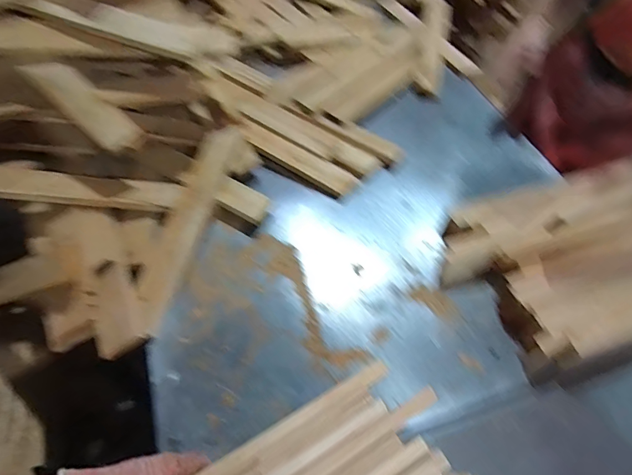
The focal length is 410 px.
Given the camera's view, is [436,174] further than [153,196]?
Yes

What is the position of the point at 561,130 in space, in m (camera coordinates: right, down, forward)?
(0.714, -0.311, 1.188)

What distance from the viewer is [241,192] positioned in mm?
877

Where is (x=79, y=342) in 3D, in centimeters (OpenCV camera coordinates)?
(-38.9, 17.2, 67.0)

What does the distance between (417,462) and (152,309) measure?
49.7 cm

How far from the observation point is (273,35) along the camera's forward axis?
1225 mm

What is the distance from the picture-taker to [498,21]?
1.816 metres

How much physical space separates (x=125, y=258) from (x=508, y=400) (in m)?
0.711

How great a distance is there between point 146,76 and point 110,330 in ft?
1.770

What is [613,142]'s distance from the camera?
1.102 m

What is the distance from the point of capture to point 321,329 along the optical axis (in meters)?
0.723

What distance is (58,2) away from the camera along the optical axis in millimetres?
824

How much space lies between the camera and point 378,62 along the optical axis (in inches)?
46.84

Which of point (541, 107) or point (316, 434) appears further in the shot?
point (541, 107)

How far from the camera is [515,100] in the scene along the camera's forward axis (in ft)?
4.287

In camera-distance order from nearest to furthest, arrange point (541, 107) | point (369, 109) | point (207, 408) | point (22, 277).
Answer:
point (207, 408) → point (22, 277) → point (369, 109) → point (541, 107)

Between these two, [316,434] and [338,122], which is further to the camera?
[338,122]

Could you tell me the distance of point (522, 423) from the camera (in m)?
0.659

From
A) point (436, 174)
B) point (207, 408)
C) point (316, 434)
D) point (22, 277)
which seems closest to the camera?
point (316, 434)

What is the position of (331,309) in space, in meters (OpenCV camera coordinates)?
(0.029, 0.132, 0.753)

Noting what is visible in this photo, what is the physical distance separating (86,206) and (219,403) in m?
0.453

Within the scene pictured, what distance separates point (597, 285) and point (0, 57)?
1140mm

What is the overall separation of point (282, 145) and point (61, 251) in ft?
1.648
